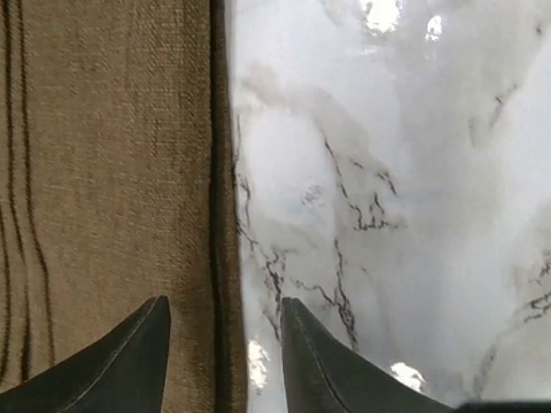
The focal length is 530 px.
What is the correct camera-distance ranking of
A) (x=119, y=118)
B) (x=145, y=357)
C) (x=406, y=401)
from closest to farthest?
(x=406, y=401) → (x=145, y=357) → (x=119, y=118)

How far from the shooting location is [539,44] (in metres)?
0.125

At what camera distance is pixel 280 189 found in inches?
6.09

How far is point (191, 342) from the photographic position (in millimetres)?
161

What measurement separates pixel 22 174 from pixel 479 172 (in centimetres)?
14.8

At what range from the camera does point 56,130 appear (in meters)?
0.173

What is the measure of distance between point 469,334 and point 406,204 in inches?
1.52

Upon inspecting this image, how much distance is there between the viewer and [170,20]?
0.144 metres

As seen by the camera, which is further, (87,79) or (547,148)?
(87,79)

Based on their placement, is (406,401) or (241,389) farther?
(241,389)

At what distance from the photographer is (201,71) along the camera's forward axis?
148mm

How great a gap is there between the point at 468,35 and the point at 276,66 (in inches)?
1.95

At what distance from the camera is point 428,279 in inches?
5.62

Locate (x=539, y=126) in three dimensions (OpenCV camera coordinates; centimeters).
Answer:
(6.2, -1.8, 12.7)

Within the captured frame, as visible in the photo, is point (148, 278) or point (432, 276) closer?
point (432, 276)

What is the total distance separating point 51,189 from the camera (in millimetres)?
178

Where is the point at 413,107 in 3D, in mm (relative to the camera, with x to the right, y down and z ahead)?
(35, -25, 137)

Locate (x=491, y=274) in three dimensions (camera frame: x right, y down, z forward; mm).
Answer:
(55, 17, 136)

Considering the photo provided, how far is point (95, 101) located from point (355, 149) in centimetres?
8.1

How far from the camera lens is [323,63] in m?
0.144

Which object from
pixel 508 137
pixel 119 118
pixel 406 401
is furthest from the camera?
pixel 119 118

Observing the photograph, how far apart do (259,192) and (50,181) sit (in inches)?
2.98

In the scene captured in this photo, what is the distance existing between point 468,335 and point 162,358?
81 millimetres
